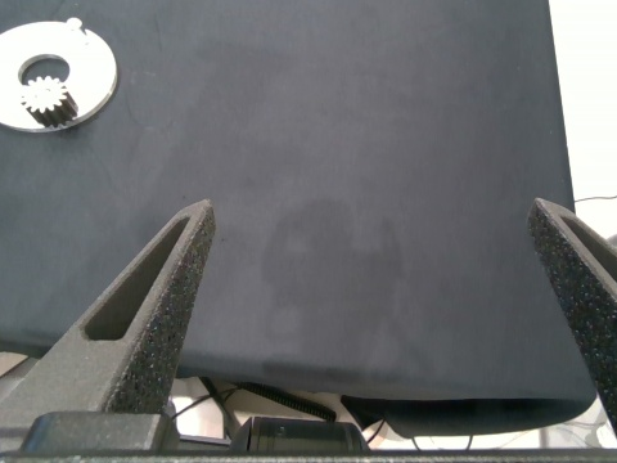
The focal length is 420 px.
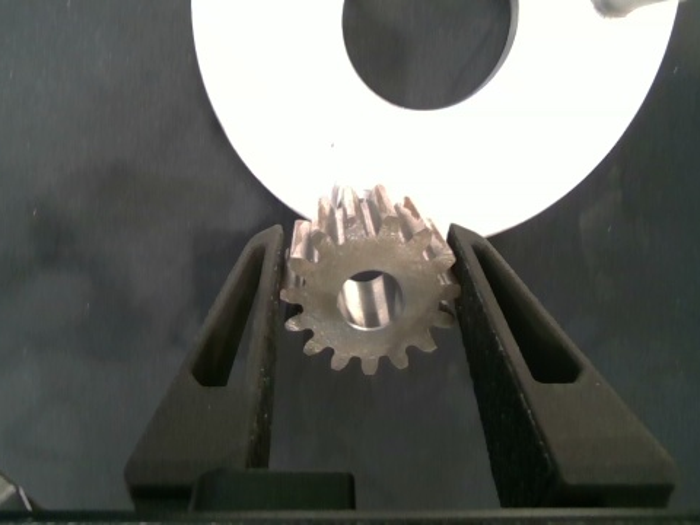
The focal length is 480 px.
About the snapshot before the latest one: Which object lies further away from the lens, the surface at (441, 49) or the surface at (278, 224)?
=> The surface at (441, 49).
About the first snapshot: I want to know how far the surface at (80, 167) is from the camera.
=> 41.8 cm.
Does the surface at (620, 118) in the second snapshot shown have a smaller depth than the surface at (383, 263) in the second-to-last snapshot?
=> Yes.
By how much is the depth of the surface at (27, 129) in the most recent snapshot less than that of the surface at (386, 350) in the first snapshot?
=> 22.1 cm.
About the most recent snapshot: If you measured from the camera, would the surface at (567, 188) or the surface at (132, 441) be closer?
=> The surface at (567, 188).
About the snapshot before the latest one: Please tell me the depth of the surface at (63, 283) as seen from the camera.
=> 37.8 cm.
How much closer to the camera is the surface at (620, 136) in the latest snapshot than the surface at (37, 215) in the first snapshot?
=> 24.2 cm.
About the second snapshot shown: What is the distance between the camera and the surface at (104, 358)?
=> 18.5 cm.
